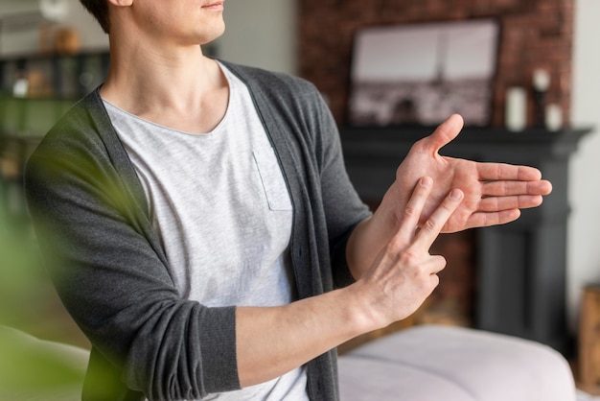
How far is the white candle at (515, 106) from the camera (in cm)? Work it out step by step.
Endpoints: (516, 86), (515, 131)
Physical size ≈ 24.8 cm
Size in the image = √((516 - 515)² + (131 - 86)²) = 45 px
Focal length ≈ 720 px
Depth = focal length × physical size / size in the image = 720 × 24.8 / 45 = 396.8 cm
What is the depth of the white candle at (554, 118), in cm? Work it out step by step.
Endpoints: (554, 103), (554, 131)
Physical size ≈ 14.9 cm
Size in the image = 131 - 103 = 28 px
Depth = focal length × physical size / size in the image = 720 × 14.9 / 28 = 383.1 cm
